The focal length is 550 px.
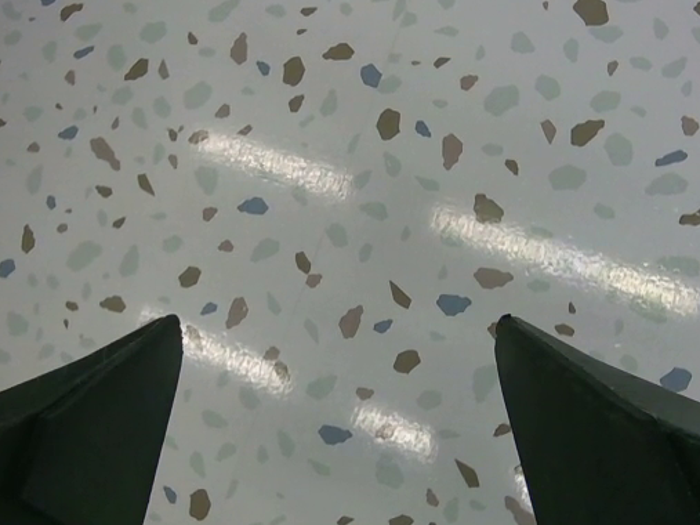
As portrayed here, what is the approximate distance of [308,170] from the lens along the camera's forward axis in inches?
13.11

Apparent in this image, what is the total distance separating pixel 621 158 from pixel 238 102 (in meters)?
0.23

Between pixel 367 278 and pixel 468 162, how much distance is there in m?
0.09

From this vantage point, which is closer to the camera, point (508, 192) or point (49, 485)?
point (49, 485)

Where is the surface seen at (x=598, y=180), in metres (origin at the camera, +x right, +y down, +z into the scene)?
(0.137, -0.045, 0.299)

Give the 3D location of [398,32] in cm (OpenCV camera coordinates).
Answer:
(2.9, -13.9, 32.9)

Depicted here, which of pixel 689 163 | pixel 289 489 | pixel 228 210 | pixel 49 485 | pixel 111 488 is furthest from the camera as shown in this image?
pixel 228 210

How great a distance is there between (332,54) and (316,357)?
0.609 ft

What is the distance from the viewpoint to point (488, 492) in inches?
11.71

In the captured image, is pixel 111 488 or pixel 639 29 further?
pixel 639 29

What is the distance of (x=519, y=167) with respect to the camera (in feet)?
1.01

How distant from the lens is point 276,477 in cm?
32.2

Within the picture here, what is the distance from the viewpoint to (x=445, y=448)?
30.4cm

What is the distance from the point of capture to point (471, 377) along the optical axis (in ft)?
1.00

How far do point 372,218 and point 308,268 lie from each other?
48 millimetres

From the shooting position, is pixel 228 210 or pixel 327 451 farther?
pixel 228 210

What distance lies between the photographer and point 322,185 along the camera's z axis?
33.1cm

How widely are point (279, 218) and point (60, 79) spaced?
194mm

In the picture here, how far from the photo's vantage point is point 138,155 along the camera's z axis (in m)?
0.36

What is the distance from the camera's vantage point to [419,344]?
0.31 metres

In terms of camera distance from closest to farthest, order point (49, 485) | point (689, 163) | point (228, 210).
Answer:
1. point (49, 485)
2. point (689, 163)
3. point (228, 210)

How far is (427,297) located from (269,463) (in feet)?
0.45

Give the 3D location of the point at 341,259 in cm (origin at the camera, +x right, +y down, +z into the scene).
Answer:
(-0.5, -0.2, 32.4)
